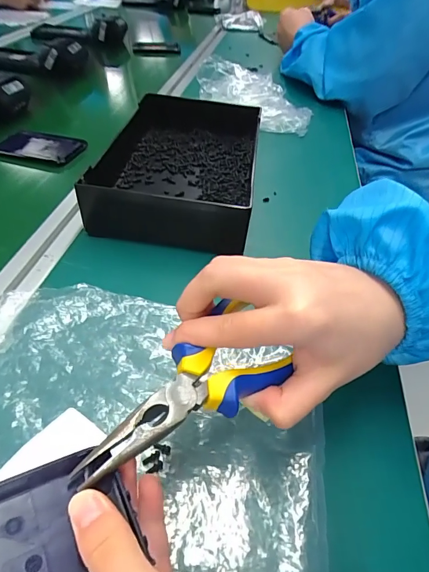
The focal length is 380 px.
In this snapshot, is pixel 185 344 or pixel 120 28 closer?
pixel 185 344

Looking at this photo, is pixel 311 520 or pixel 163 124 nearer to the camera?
pixel 311 520

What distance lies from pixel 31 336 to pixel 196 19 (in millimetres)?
1692

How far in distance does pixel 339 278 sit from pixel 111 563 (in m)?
0.166

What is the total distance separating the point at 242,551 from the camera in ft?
0.652

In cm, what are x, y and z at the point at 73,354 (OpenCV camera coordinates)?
(-10.3, 5.0, 27.7)

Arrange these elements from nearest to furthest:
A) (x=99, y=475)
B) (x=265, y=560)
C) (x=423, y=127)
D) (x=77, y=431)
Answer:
1. (x=99, y=475)
2. (x=265, y=560)
3. (x=77, y=431)
4. (x=423, y=127)

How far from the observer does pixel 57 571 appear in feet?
0.463

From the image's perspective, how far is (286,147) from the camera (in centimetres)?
56.8

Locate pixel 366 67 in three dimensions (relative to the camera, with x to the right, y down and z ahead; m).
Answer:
(0.246, -0.355, 0.616)

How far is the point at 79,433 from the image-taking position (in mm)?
237

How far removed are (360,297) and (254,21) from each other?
1.255 metres

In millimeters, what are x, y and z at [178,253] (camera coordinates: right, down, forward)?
(-35, -32, 368)

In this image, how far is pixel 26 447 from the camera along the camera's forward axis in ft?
0.744

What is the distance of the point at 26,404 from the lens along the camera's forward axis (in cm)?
24.5

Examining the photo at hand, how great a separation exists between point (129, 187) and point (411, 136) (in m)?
0.590

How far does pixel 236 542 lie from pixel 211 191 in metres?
0.331

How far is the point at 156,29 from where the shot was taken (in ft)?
5.626

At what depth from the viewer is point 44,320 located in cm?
29.2

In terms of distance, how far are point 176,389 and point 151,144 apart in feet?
1.325

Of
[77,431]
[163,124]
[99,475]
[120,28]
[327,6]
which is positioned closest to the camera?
[99,475]

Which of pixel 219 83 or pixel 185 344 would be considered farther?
pixel 219 83

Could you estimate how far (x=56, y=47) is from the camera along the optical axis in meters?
0.713
